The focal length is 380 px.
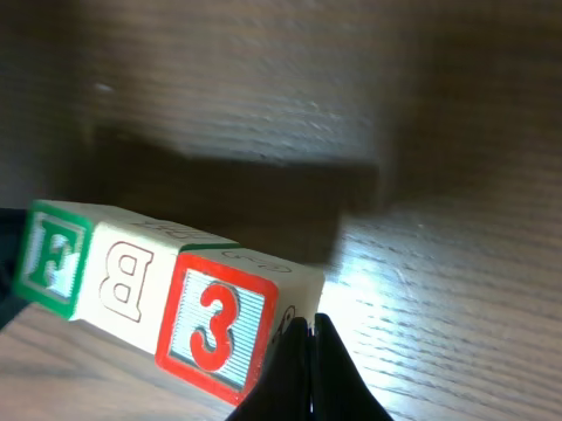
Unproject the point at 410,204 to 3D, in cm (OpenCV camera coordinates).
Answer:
(4.0, -0.2, 11.5)

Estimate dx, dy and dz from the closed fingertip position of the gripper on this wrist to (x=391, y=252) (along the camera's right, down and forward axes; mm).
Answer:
(31, -21, 26)

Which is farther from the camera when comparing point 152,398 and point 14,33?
point 152,398

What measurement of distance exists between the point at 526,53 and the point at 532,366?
0.095 m

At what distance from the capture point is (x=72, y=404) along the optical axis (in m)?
0.189

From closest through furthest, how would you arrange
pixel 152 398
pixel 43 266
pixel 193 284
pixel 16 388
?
pixel 193 284, pixel 43 266, pixel 152 398, pixel 16 388

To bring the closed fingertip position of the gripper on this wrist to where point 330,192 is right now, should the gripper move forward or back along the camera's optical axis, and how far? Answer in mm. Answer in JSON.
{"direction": "forward", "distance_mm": 27}

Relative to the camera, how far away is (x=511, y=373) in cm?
11.9

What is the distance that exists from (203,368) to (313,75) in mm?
86

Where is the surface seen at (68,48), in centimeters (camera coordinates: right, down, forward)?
(-7.4, -5.7, 13.6)

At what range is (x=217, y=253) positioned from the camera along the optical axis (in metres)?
0.104

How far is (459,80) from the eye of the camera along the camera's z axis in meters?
0.102

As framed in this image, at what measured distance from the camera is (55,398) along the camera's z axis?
0.191m

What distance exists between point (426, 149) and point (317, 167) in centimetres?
3.3

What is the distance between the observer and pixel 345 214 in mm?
122

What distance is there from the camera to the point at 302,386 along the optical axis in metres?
0.064

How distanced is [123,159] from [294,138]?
65 mm

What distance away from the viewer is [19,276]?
0.120 meters

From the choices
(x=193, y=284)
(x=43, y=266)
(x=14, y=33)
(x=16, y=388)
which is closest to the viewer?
(x=193, y=284)

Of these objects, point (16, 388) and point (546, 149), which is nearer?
point (546, 149)

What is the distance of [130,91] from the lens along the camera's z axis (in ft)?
0.438

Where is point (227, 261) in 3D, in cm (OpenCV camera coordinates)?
(-1.3, 1.3, 9.5)

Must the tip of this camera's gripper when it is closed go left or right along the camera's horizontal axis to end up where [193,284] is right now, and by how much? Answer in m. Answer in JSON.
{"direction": "left", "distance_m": 0.026}

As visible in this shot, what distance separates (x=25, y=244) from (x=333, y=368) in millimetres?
104

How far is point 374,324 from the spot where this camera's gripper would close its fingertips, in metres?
0.044
